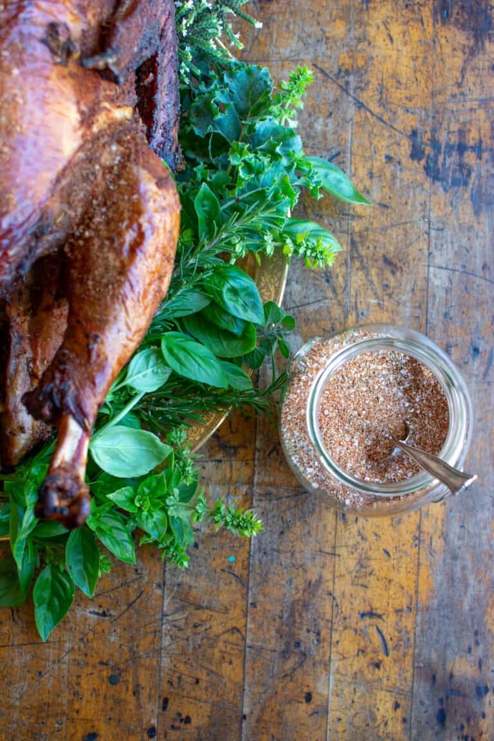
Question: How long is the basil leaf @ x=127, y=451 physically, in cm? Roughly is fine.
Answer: About 4 cm

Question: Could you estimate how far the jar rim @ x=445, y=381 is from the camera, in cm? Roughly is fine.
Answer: About 57 cm

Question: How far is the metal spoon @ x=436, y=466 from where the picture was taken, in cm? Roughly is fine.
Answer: About 55 cm

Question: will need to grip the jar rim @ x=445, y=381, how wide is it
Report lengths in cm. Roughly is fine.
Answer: About 9 cm

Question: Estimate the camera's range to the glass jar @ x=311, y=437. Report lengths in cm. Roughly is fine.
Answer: About 57 cm

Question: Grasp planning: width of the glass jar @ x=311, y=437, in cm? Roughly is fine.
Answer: About 10 cm

